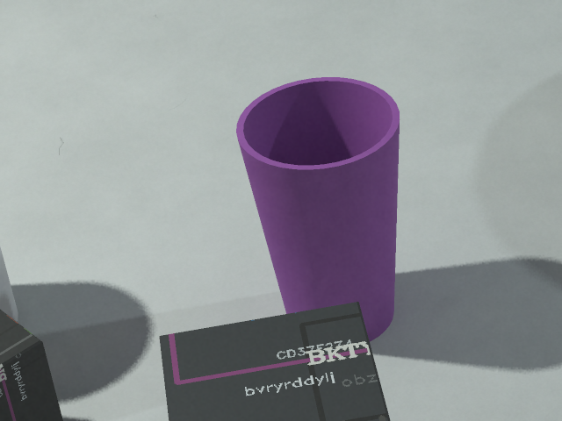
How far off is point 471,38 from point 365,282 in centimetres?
26.0

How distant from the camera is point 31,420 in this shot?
0.684m

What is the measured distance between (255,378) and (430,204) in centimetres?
30.1

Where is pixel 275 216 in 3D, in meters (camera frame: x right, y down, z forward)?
(-0.002, 0.002, 0.717)

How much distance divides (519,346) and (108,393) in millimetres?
179

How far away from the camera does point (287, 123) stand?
74.7cm

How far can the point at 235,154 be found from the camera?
2.916ft

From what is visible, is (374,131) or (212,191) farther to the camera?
(212,191)

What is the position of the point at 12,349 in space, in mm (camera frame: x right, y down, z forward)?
(-103, 54, 668)

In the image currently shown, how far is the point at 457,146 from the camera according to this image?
87.2 cm

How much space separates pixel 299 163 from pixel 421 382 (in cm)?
10.9

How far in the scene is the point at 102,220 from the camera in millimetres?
856

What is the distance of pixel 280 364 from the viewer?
555mm

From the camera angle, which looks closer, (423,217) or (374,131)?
(374,131)

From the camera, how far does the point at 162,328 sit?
784mm

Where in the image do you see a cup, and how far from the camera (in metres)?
[331,203], 0.701 metres

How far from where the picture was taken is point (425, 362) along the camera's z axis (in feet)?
2.448
